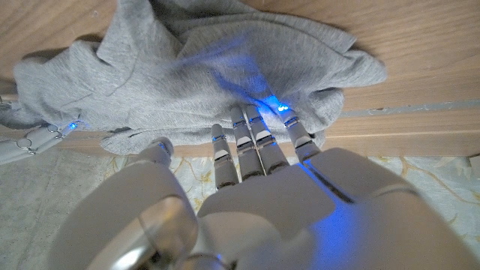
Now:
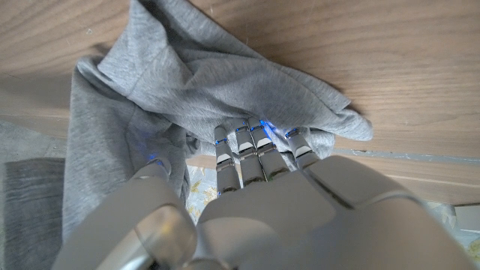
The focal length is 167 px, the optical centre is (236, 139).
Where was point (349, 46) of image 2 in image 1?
out of view
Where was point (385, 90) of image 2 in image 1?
[410, 30]
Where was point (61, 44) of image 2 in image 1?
[65, 35]
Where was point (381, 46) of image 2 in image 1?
out of view
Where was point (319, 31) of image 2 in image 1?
out of view
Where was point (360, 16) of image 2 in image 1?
out of view
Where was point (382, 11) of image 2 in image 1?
out of view
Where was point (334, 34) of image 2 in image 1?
out of view
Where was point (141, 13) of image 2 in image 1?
out of view
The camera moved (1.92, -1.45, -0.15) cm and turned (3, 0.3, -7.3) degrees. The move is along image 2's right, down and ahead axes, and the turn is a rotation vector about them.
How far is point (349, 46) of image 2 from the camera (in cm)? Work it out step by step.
Same point in image 1: out of view, so can't triangulate
Estimated depth ≈ 9.8 cm
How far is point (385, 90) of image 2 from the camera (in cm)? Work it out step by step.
Same point in image 1: (410, 30)
Lens distortion: small, but non-square pixels can throw off triangulation
Estimated depth ≈ 12.1 cm
